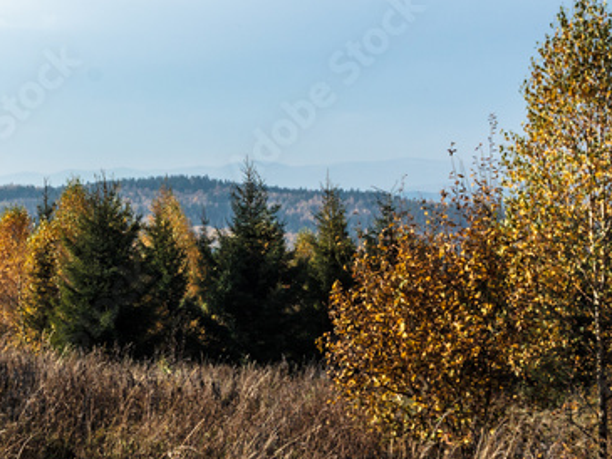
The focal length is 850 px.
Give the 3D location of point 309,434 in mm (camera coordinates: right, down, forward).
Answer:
(-31, 1792, 7905)

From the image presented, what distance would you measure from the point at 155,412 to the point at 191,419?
27.8 inches

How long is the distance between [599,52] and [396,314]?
15.7ft

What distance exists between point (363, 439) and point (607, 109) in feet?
21.7

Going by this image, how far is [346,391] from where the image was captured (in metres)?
11.0

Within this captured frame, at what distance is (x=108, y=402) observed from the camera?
855cm

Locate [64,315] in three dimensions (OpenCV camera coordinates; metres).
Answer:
(-8.55, 3.07, 29.45)

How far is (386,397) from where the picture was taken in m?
10.7

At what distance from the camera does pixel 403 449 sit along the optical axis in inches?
335

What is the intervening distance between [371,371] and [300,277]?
21.8 metres

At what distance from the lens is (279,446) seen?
23.3 ft

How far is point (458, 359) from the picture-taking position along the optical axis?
11065 millimetres

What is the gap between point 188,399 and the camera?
9380mm

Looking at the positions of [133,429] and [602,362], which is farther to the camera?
[602,362]

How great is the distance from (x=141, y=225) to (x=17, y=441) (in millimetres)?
27285

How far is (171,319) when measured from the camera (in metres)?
32.2

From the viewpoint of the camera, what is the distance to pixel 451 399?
11.1m

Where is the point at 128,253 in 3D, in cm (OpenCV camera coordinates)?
(-635, 88, 2981)

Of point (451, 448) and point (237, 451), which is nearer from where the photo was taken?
point (237, 451)

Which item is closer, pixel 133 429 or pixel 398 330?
pixel 133 429

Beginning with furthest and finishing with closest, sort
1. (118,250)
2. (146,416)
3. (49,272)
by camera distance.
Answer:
1. (49,272)
2. (118,250)
3. (146,416)

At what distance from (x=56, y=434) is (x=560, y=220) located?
7.89 meters

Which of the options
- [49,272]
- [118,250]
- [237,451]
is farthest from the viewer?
[49,272]
